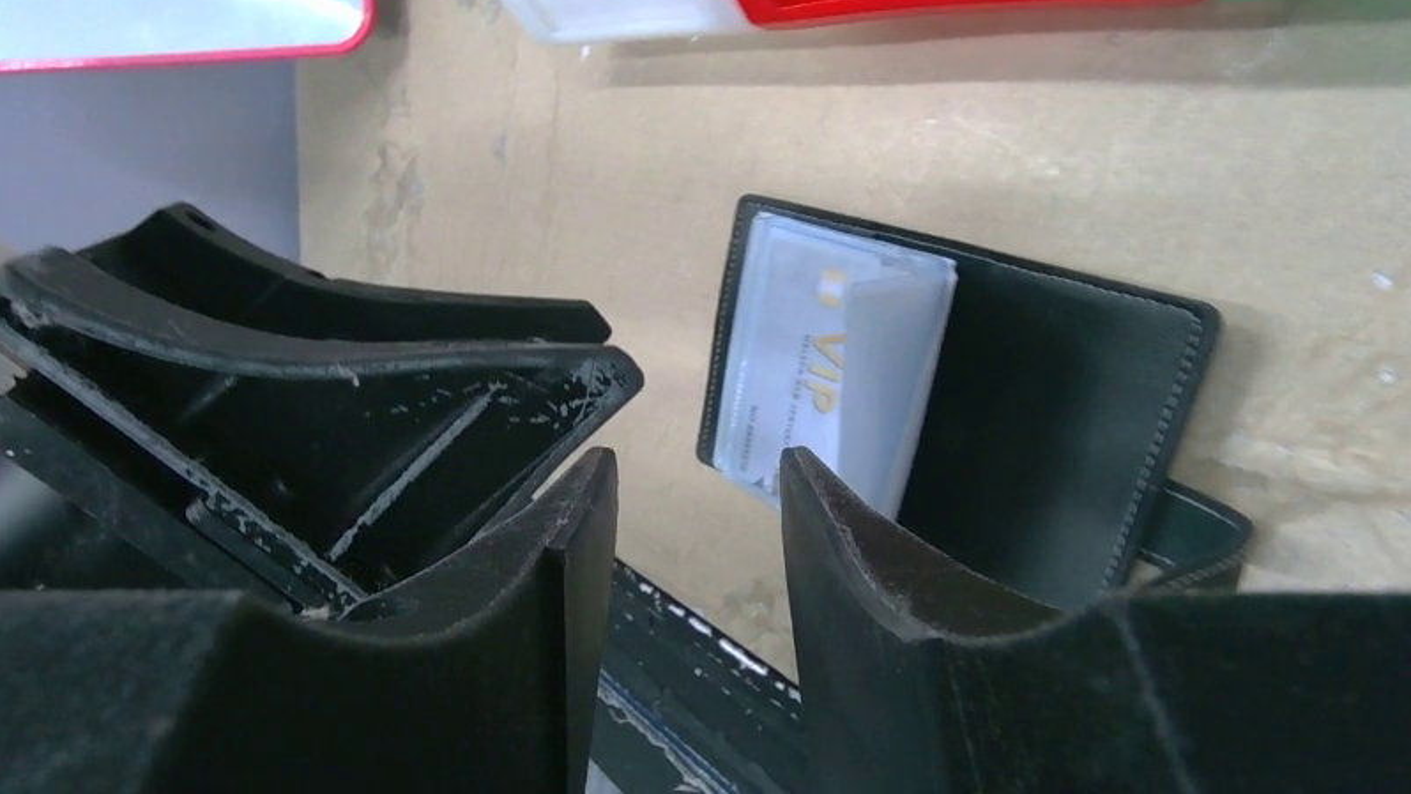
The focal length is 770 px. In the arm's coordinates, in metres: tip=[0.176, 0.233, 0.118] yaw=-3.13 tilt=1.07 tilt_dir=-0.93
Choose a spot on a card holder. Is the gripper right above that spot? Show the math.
Card holder: at (1052, 409)
Going straight down, the gripper lands at: (965, 410)
Error right in the picture ~ 0.025 m
Error up in the picture ~ 0.004 m
Picture right, in the arm's axes = (cos(yaw), sin(yaw)) = (cos(-3.13), sin(-3.13)) = (-1.000, -0.012)
Picture up, in the arm's axes = (-sin(yaw), cos(yaw)) = (0.012, -1.000)
Move = error right * picture right + error up * picture up = 0.025 * (-1.000, -0.012) + 0.004 * (0.012, -1.000) = (-0.025, -0.004) m
Target = tip + move = (0.176, 0.233) + (-0.025, -0.004) = (0.151, 0.229) m
Length of the move = sqrt((-0.025)**2 + (-0.004)**2) = 0.025 m
Lined up (within 0.02 m)? 0.025 >= 0.02, so no
